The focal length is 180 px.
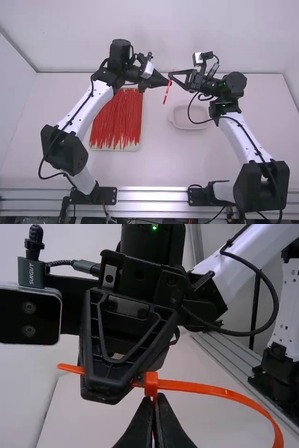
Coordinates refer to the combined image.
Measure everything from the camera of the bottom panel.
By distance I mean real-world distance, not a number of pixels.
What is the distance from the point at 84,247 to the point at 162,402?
2.553ft

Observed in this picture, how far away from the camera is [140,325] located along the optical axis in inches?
4.89

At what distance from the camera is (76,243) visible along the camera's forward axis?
691mm

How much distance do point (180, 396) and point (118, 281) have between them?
0.535 m

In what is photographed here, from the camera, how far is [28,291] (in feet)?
0.420

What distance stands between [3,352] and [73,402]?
29.5 cm

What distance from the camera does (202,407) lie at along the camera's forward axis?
552 mm

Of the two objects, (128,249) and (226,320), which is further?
(226,320)

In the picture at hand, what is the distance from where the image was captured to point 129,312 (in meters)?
0.127

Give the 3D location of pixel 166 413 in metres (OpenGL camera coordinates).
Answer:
(0.005, -0.029, -0.070)

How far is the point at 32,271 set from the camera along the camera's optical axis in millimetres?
136

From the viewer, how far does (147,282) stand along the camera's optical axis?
147mm

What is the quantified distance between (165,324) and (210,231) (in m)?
0.870

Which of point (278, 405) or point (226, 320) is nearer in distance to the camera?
point (278, 405)

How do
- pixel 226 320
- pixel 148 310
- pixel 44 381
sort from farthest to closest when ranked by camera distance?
pixel 226 320 > pixel 44 381 > pixel 148 310

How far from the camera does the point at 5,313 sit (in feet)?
0.419

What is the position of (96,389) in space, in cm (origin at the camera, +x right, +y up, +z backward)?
(-2.3, -2.1, -7.2)
